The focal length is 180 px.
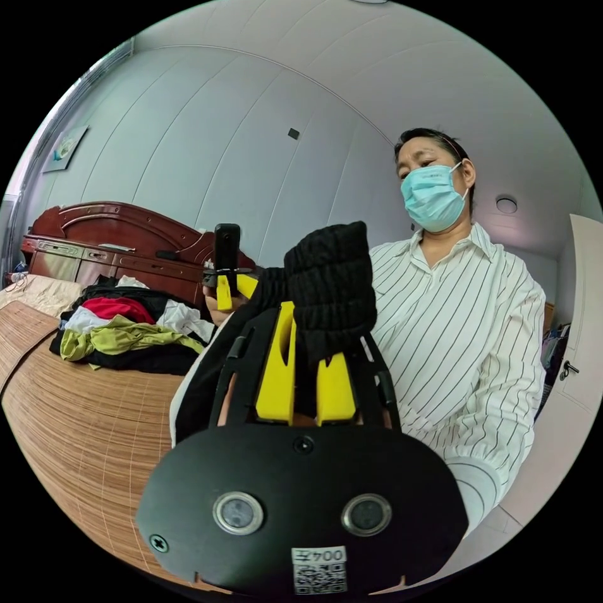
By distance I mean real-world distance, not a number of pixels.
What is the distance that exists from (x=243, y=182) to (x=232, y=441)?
1.80m

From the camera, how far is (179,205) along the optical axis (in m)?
1.15

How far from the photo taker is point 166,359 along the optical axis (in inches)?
22.07

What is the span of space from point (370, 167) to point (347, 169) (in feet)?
1.34

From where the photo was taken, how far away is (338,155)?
5.226 feet

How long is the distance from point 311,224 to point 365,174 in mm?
982

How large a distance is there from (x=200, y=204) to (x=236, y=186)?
357mm

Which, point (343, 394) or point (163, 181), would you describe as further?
point (163, 181)

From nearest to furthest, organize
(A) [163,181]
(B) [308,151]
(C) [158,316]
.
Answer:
(C) [158,316] < (A) [163,181] < (B) [308,151]

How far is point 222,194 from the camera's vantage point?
130.7cm

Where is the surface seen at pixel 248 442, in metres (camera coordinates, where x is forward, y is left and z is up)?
(0.044, 0.017, -0.044)

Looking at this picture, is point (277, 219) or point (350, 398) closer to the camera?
point (350, 398)

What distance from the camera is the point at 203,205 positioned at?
1254mm

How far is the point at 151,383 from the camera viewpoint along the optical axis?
1.427ft

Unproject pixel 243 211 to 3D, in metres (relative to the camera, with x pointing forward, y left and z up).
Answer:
(1.452, 0.522, 0.814)

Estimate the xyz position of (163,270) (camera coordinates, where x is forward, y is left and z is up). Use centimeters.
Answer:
(102.0, 96.3, 22.0)

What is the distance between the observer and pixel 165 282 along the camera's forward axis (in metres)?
1.03

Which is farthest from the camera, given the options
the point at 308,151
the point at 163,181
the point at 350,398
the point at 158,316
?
the point at 308,151

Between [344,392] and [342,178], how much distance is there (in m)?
2.18

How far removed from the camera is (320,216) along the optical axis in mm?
1823

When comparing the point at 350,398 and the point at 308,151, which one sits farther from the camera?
the point at 308,151

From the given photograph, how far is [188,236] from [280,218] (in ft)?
2.85

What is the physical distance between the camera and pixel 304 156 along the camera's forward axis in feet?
4.86
